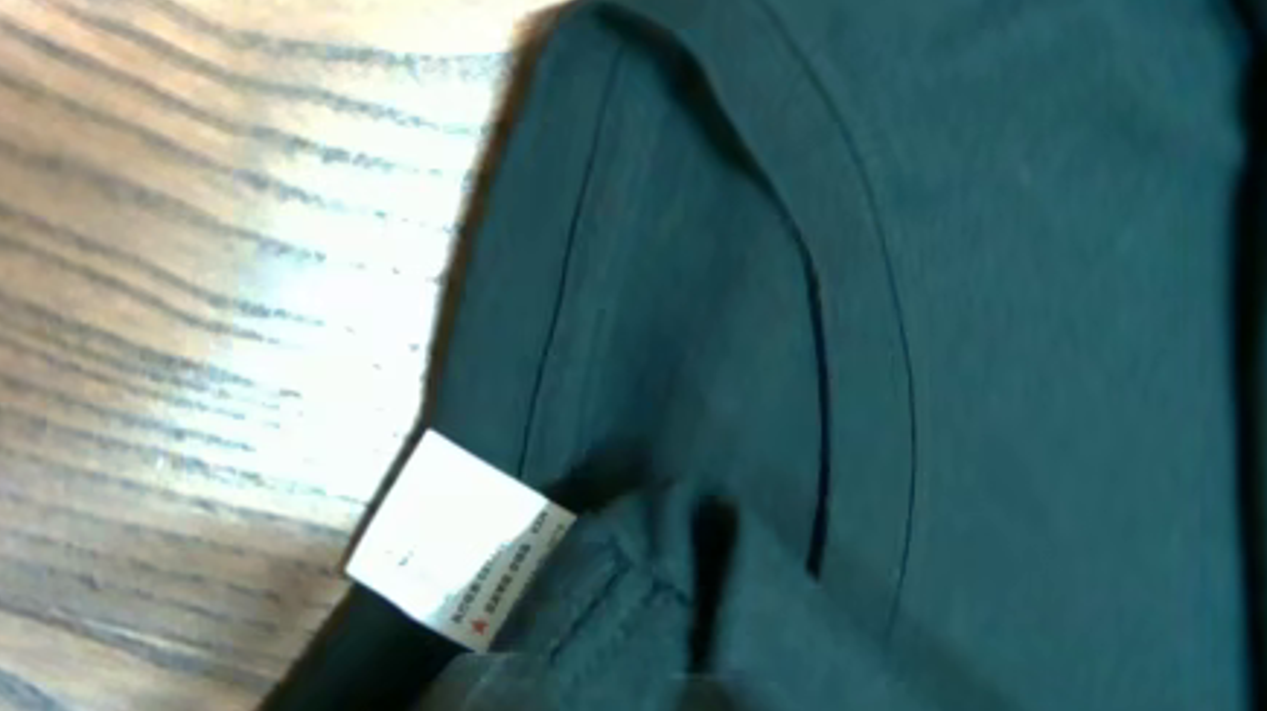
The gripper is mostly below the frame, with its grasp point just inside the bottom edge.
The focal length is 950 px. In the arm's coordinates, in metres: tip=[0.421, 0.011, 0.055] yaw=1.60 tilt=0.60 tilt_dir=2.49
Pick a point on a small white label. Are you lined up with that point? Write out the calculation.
Small white label: at (461, 537)
Spot straight below the gripper: (452, 582)
Gap right in the picture ≈ 0.001 m
Gap up in the picture ≈ 0.006 m
Picture right, in the arm's axes = (cos(yaw), sin(yaw)) = (cos(1.60), sin(1.60)) = (-0.029, 1.000)
Picture up, in the arm's axes = (-sin(yaw), cos(yaw)) = (-1.000, -0.029)
Move = gap right · picture right + gap up · picture up = 0.001 · (-0.029, 1.000) + 0.006 · (-1.000, -0.029) = (-0.006, 0.001) m
New position = tip + move = (0.421, 0.011) + (-0.006, 0.001) = (0.415, 0.012) m
Length of the move = √((-0.006)² + 0.001²) = 0.006 m
Lined up (within 0.02 m)? 0.006 < 0.02, so yes
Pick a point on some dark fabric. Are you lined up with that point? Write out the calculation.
Dark fabric: at (1003, 252)
Spot straight below the gripper: (452, 582)
Gap right in the picture ≈ 0.115 m
Gap up in the picture ≈ 0.059 m
Picture right, in the arm's axes = (cos(yaw), sin(yaw)) = (cos(1.60), sin(1.60)) = (-0.029, 1.000)
Picture up, in the arm's axes = (-sin(yaw), cos(yaw)) = (-1.000, -0.029)
Move = gap right · picture right + gap up · picture up = 0.115 · (-0.029, 1.000) + 0.059 · (-1.000, -0.029) = (-0.062, 0.113) m
New position = tip + move = (0.421, 0.011) + (-0.062, 0.113) = (0.359, 0.124) m
Length of the move = √((-0.062)² + 0.113²) = 0.129 m
Lined up (within 0.02 m)? 0.129 ≥ 0.02, so no
